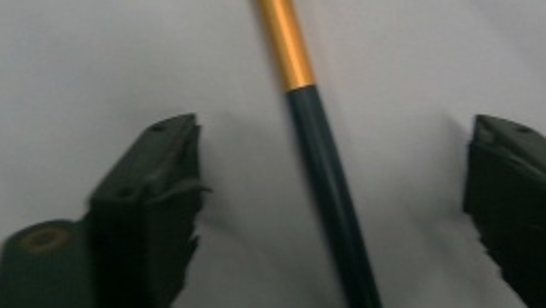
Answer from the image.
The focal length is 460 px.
Operator: Looking at this photo, is the fan brush @ (x=309, y=117) farther from the camera than the surface at (x=530, y=147)? (yes/no)
Robot: Yes
Operator: What's the depth of the surface at (x=538, y=217) in this frame in cm? Number only.
Robot: 6.8
Operator: For this image, determine the depth of the surface at (x=92, y=96). Report lengths in cm. Number only.
Robot: 11.0
